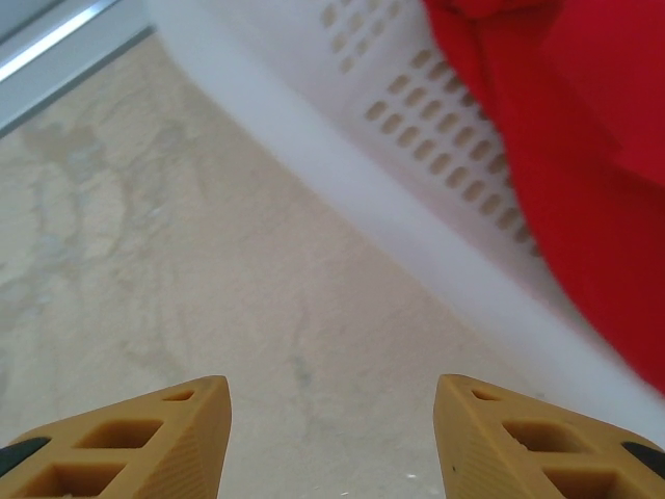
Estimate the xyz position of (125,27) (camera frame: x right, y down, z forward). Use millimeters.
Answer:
(-104, -111, 206)

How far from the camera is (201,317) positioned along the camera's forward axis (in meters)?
0.192

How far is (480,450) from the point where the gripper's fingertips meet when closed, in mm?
36

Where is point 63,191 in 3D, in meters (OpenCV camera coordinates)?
(-0.131, -0.027, 0.200)

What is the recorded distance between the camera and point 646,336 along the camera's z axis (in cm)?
17.6

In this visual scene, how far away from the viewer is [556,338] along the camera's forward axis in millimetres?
181

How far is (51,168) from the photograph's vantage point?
0.202m

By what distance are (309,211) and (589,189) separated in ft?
0.414

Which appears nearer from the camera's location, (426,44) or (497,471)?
(497,471)

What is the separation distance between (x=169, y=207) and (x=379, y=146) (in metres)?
0.104

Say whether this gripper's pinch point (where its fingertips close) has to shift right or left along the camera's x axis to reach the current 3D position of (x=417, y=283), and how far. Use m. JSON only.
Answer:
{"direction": "right", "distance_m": 0.039}

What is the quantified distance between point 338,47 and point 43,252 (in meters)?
0.174

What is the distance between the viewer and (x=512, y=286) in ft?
0.600

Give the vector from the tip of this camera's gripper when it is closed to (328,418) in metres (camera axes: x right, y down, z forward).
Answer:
(-0.001, 0.044, 0.092)

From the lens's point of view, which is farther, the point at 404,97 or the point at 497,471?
the point at 404,97

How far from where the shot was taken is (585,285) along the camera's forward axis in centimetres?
18.0

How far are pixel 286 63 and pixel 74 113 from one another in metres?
0.109

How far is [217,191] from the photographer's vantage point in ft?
0.641

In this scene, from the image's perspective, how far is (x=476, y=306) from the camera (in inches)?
7.24

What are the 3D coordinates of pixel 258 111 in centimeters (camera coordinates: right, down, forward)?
(-1.6, -3.0, 9.2)

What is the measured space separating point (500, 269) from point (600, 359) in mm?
58

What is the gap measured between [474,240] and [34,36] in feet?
0.806

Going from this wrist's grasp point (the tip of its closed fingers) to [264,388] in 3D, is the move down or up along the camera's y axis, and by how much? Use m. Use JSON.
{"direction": "down", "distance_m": 0.031}

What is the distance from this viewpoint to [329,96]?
7.57 inches
